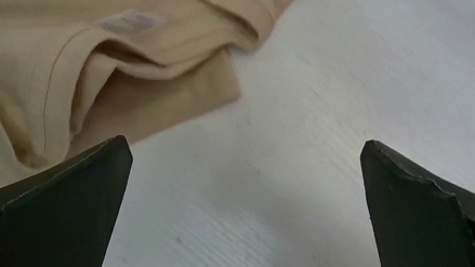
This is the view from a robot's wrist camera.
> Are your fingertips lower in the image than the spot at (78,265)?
No.
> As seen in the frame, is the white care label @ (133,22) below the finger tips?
No.
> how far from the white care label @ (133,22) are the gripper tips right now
It's 5.2 in.
